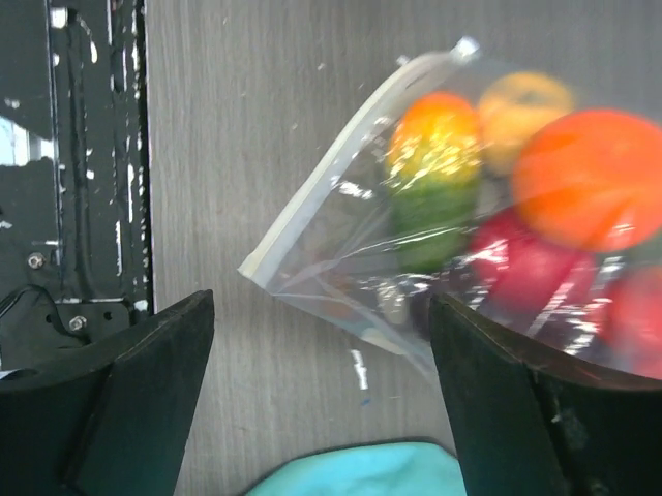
**Question:** Is the fruit at pixel (587, 176) found on the right side of the jaws from the camera's view? Yes or no?
**Answer:** yes

**Question:** Is the bag at pixel (486, 183) found on the right side of the jaws from the camera's view? Yes or no?
**Answer:** yes

**Question:** In the direction the gripper is pointing, how far off is the bag at pixel (486, 183) (m)?
**Answer:** 0.11 m

